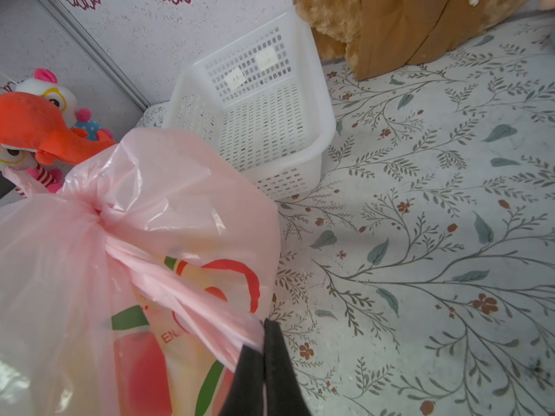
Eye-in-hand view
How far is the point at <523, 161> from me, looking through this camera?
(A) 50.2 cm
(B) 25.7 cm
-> (B) 25.7 cm
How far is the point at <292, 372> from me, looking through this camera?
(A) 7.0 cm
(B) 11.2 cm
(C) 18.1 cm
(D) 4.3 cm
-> (A) 7.0 cm
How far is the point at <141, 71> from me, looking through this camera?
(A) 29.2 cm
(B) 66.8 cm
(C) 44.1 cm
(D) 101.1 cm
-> (B) 66.8 cm
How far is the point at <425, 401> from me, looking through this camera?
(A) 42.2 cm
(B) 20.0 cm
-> (B) 20.0 cm
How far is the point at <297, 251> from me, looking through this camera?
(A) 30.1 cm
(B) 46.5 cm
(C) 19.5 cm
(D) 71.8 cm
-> (A) 30.1 cm
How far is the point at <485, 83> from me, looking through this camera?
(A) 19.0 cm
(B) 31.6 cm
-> (B) 31.6 cm
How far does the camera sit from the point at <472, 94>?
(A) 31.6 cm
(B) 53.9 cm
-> (A) 31.6 cm
